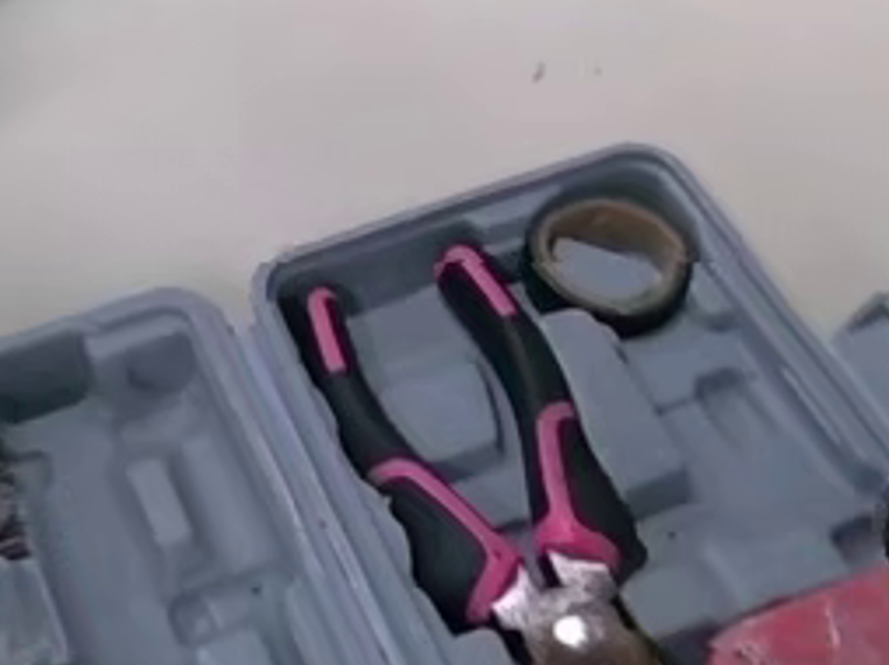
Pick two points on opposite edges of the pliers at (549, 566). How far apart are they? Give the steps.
Real size: about 4.7 cm
Endpoints: (449, 618), (636, 522)
Size in the image = sqrt((636 - 449)^2 + (618 - 522)^2) = 210 px
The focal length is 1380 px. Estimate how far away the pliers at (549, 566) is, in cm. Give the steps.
Depth = focal length * real size / size in the image = 1380 * 4.7 / 210 = 30.9 cm
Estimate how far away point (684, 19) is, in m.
0.438
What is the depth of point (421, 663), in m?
0.287
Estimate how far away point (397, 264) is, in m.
0.361
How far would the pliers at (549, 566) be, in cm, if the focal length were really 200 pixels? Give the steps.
Depth = focal length * real size / size in the image = 200 * 4.7 / 210 = 4.5 cm
